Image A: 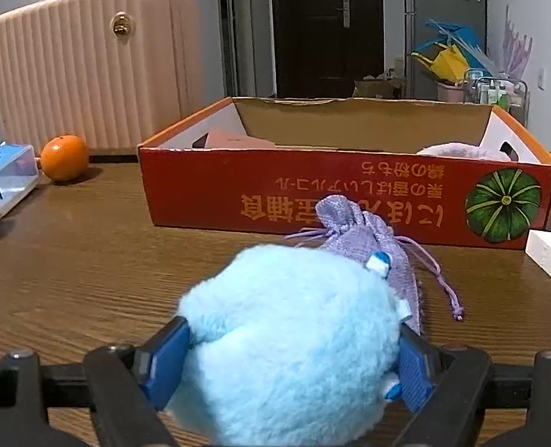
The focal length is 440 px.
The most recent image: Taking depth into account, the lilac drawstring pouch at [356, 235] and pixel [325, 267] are 112 mm apart.
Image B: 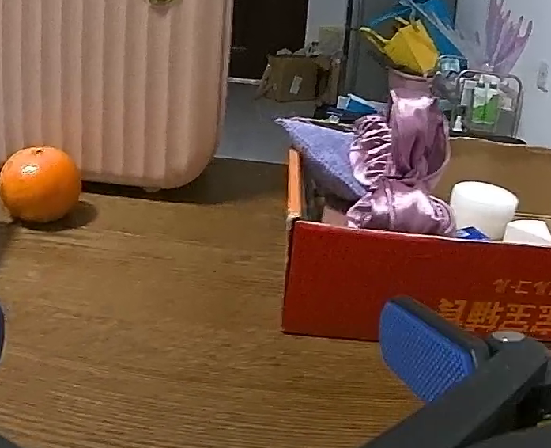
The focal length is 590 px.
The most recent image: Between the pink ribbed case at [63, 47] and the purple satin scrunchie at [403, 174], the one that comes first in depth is the purple satin scrunchie.
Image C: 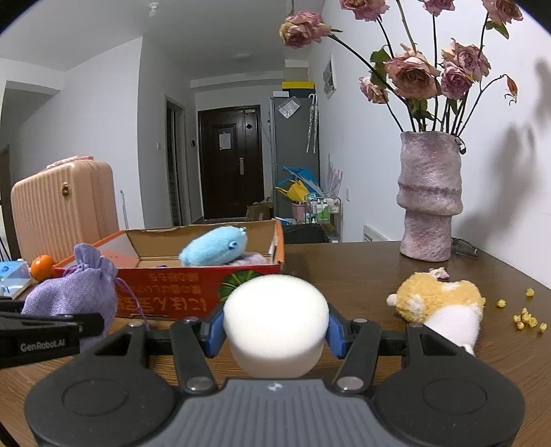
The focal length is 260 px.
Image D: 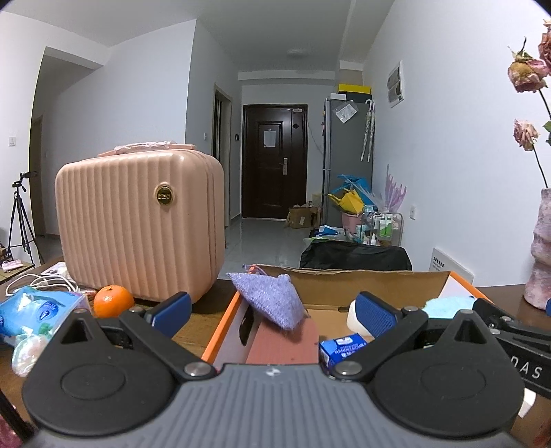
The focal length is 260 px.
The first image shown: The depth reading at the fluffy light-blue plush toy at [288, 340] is 116 mm.
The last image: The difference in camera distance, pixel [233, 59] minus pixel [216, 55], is 560 mm.
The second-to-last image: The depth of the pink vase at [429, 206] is 385 mm.
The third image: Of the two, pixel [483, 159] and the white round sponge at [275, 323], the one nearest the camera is the white round sponge at [275, 323].
